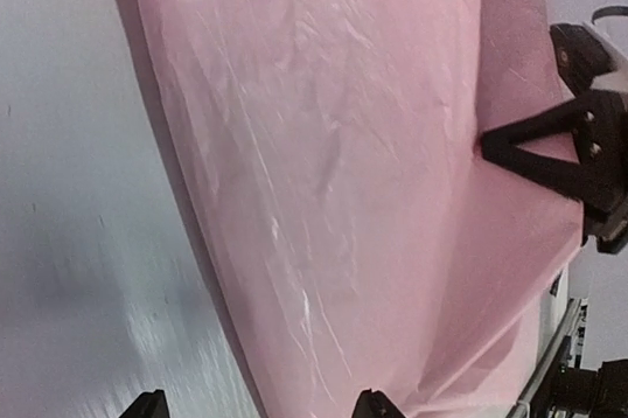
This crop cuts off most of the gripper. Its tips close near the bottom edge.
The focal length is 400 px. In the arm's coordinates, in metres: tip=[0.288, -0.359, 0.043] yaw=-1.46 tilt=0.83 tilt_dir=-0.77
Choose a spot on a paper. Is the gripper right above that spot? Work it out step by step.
Paper: pixel (347, 168)
Spot straight below the gripper: (188, 365)
Error right in the picture ≈ 0.071 m
Error up in the picture ≈ 0.072 m
Picture right, in the arm's axes = (cos(yaw), sin(yaw)) = (cos(-1.46), sin(-1.46)) = (0.111, -0.994)
Picture up, in the arm's axes = (-sin(yaw), cos(yaw)) = (0.994, 0.111)
Move = error right × picture right + error up × picture up = 0.071 × (0.111, -0.994) + 0.072 × (0.994, 0.111) = (0.079, -0.063) m
Goal = tip + move = (0.288, -0.359) + (0.079, -0.063) = (0.367, -0.422) m
Length of the move = √(0.079² + (-0.063)²) = 0.101 m
Lined up (within 0.02 m)? 0.101 ≥ 0.02, so no
